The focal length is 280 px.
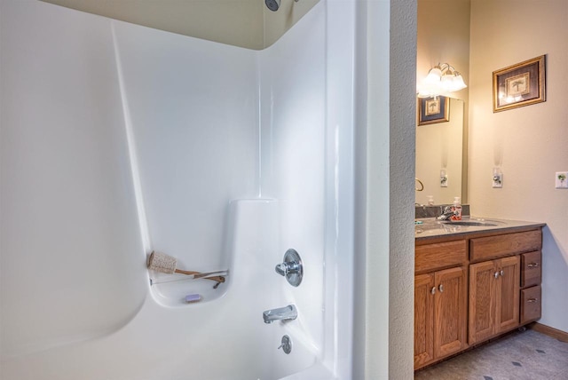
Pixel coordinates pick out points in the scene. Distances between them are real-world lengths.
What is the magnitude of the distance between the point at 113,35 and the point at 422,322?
2.02 meters

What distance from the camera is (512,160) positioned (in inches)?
87.1

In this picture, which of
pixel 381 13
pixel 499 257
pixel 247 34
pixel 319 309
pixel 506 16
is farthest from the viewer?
pixel 506 16

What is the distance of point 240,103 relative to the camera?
143 centimetres

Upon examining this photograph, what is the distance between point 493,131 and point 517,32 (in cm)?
77

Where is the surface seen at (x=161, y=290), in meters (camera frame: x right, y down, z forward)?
(-0.53, 0.44, 1.21)

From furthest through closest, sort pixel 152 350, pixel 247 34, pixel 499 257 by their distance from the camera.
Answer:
pixel 499 257 → pixel 247 34 → pixel 152 350

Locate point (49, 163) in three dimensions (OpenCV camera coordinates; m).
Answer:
(-0.90, -0.10, 1.07)

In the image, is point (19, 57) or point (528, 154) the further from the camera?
point (528, 154)

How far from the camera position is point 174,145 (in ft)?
4.20

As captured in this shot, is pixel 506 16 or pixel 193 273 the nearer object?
pixel 193 273

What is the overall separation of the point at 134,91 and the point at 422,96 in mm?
2070

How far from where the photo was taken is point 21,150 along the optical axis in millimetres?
1033

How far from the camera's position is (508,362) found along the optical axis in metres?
1.70

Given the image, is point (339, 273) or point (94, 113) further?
point (94, 113)

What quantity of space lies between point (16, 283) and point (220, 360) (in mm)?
816

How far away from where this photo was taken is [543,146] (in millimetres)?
2035

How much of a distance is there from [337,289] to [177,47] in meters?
1.25

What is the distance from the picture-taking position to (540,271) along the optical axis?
205 centimetres

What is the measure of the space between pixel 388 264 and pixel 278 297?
0.70 meters

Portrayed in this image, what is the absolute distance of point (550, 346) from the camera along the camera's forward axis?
73.5 inches

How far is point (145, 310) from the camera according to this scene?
1121 millimetres

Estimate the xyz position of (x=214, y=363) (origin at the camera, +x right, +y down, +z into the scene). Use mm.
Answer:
(-291, 726, 1162)
